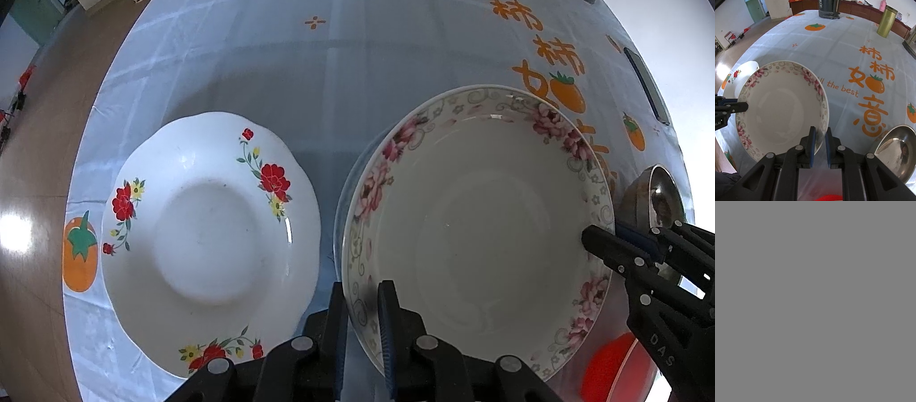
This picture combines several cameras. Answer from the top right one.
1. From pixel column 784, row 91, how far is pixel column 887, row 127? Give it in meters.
0.225
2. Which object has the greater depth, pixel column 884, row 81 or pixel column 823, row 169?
pixel column 884, row 81
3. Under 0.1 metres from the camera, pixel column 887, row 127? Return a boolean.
False
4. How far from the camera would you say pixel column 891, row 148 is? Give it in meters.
0.121
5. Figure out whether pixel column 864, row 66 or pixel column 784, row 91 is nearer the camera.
pixel column 784, row 91
